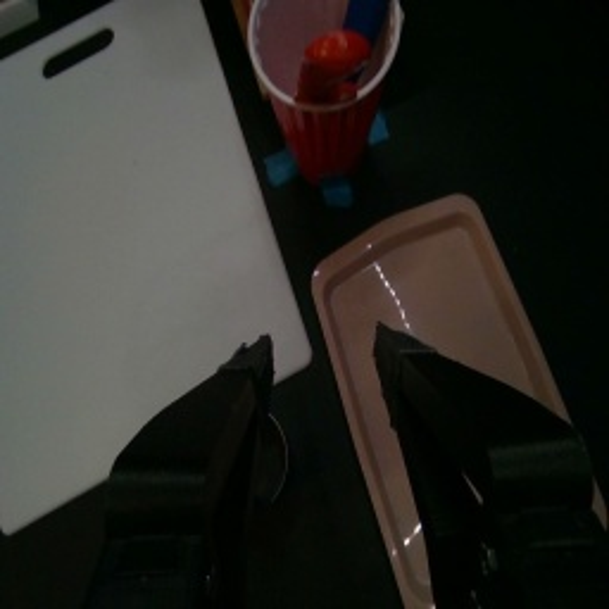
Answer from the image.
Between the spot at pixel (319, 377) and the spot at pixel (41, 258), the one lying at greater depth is the spot at pixel (41, 258).
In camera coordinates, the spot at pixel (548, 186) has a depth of 30.6 cm.
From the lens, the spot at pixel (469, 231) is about 29.8 cm away.
